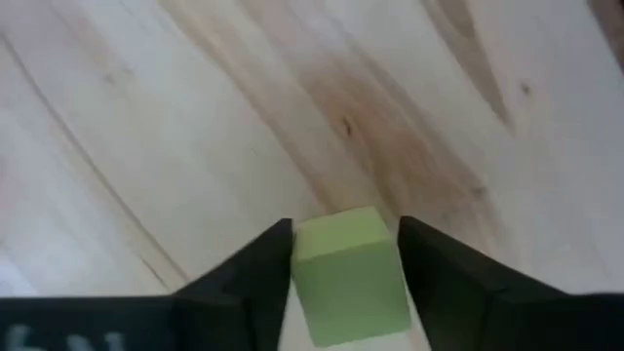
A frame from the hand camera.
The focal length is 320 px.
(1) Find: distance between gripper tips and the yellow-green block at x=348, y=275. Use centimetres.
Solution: Close to 2.7 cm.
